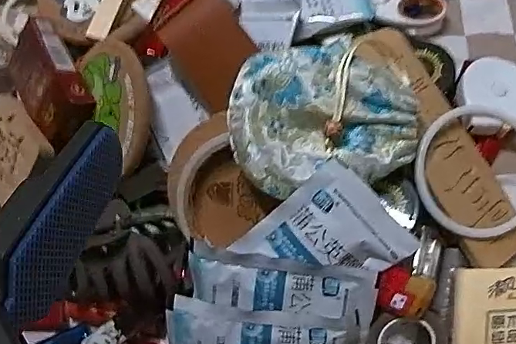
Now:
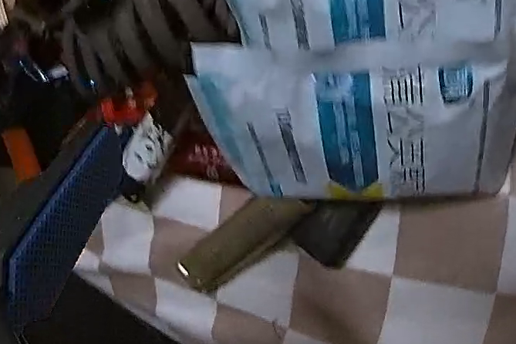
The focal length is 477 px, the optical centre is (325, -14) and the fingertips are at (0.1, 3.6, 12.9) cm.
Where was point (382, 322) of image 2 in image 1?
out of view
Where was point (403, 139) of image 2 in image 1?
out of view
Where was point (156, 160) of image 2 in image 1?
out of view
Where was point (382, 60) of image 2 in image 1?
[279, 321]
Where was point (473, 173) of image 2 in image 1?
out of view
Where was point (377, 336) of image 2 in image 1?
out of view
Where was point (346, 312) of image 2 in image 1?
out of view
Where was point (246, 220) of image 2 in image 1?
out of view
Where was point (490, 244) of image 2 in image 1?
out of view
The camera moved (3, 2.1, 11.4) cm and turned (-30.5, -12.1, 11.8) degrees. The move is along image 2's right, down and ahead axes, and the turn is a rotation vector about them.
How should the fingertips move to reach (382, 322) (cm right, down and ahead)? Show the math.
Same point in image 1: out of view, so can't triangulate
Depth ≈ 14.0 cm
Right of the camera ≈ 2.1 cm
Down from the camera ≈ 12.1 cm
Offset = (right, down, depth) - fingertips = (2.1, 12.1, 14.0) - (0.1, 3.6, 12.9) = (2.0, 8.5, 1.1) cm
Between the fingers? no
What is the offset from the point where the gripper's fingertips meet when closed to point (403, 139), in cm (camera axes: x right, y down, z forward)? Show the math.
Same point in image 1: out of view, so can't triangulate
Depth ≈ 12.1 cm
Right of the camera ≈ 2.1 cm
Down from the camera ≈ 4.1 cm
Offset = (right, down, depth) - fingertips = (2.1, 4.1, 12.1) - (0.1, 3.6, 12.9) = (2.0, 0.5, -0.8) cm
Between the fingers? yes
